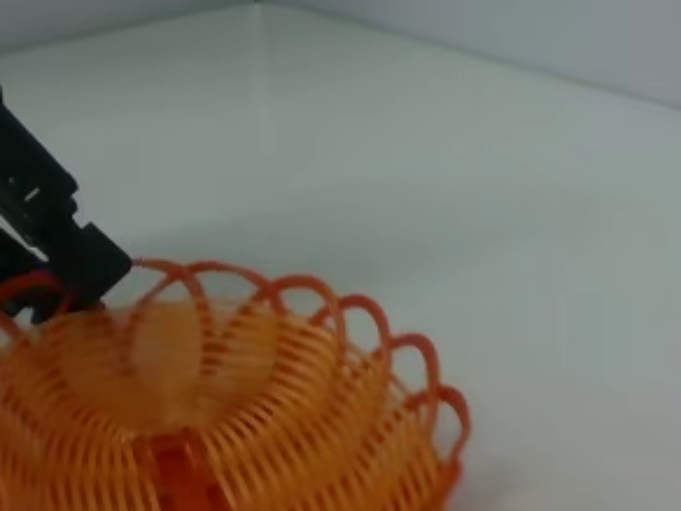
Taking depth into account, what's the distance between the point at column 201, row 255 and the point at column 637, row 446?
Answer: around 0.212 metres
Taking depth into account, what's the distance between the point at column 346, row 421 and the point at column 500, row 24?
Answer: around 0.440 metres
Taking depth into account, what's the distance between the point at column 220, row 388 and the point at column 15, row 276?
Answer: around 0.073 metres
